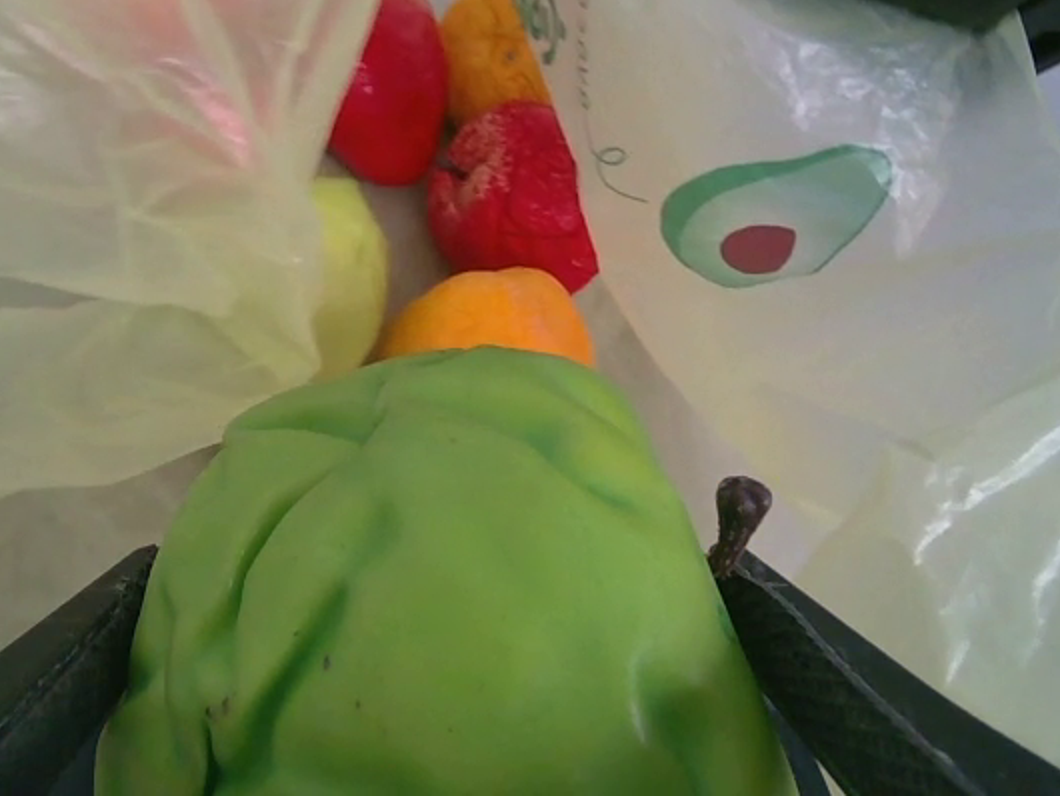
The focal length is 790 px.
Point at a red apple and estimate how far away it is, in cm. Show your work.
Pixel: (385, 137)
Edge pixels: (369, 181), (433, 11)
Size in pixels = √((433 − 369)² + (181 − 11)²) = 182 px
Real size ≈ 6.7 cm
Depth = focal length × real size / size in pixels = 790 × 6.7 / 182 = 29.1 cm
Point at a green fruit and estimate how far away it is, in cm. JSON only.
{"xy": [345, 321], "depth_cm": 19.8}
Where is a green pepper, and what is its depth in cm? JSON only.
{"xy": [435, 585], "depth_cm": 7.1}
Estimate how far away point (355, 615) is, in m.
0.071
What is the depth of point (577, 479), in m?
0.084
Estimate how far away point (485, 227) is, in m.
0.253
